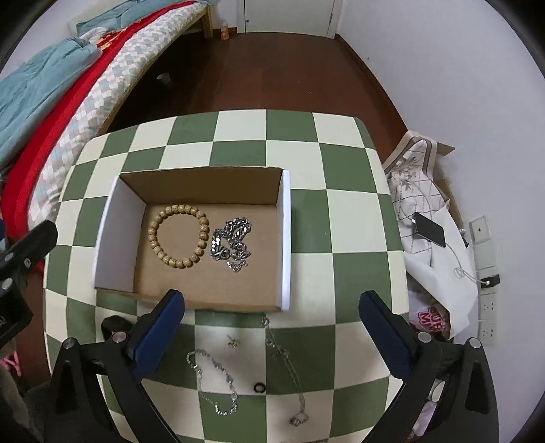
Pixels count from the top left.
**How far into the scene is the surface at x=274, y=255, counting from the camera? Use a full sentence.**
The camera is separated from the surface at x=274, y=255 by 22.8 cm.

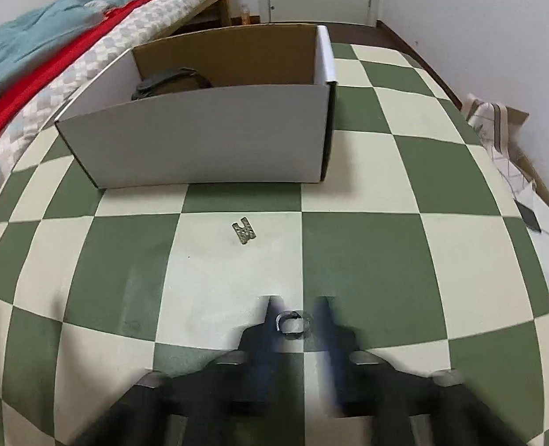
**How far into the scene is the surface at x=249, y=352, counting from the camera? Use a full sentence.**
The camera is separated from the surface at x=249, y=352 by 7.5 cm.

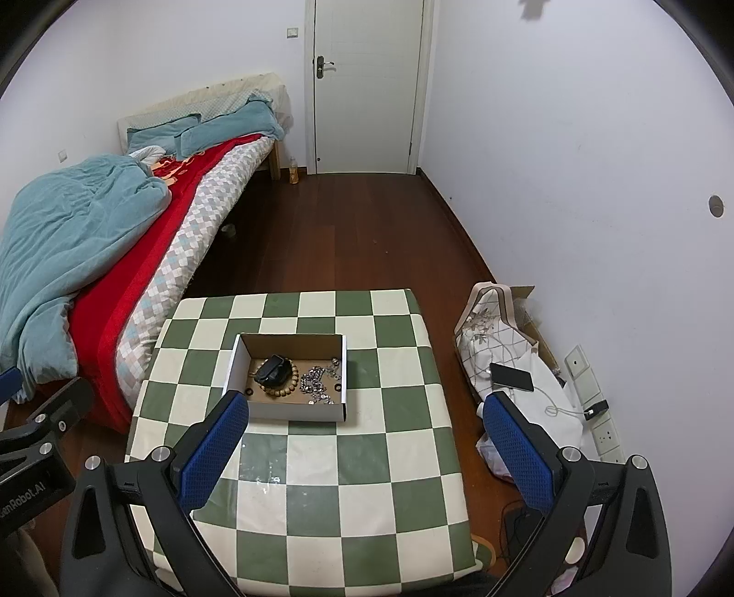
**How far into the scene is the surface at x=331, y=166, counting from the camera? Use a full sentence.**
The camera is separated from the surface at x=331, y=166 by 217.7 cm.

